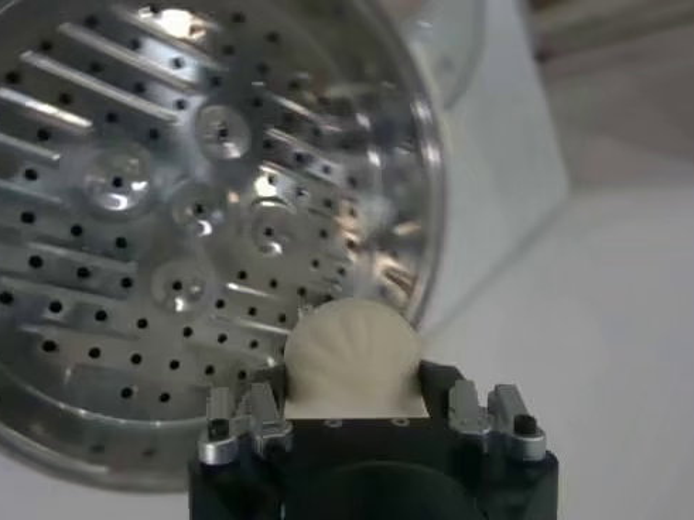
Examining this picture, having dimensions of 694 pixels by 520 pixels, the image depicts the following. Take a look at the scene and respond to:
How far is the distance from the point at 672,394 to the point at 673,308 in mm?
116

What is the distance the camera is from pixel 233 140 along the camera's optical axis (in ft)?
1.00

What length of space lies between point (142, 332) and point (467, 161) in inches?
18.54

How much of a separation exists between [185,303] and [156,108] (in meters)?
0.12

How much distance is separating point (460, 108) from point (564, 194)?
0.25 m

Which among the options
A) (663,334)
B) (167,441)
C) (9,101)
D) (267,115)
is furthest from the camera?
(663,334)

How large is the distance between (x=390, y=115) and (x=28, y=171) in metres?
0.22

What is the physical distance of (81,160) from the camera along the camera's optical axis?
261 mm

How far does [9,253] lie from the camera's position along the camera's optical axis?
0.815ft

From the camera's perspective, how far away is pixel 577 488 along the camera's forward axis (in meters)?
0.38

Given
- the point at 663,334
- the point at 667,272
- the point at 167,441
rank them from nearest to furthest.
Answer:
the point at 167,441, the point at 663,334, the point at 667,272

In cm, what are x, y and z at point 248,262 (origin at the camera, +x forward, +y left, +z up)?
(31.9, 6.8, -0.1)

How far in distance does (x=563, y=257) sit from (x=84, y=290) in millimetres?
582

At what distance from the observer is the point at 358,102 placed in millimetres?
333

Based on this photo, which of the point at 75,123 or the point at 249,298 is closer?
the point at 75,123

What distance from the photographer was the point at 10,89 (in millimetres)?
239

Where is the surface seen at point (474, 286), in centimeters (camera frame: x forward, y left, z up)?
(65.0, -17.5, -3.6)

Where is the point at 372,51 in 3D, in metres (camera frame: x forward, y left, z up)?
(0.298, -0.016, 0.132)

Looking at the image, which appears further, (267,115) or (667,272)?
(667,272)

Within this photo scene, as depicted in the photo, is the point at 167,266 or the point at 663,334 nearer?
the point at 167,266

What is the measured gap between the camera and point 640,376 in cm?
44.3

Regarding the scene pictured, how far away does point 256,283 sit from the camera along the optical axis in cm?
32.3

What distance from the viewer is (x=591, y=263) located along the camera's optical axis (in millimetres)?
608
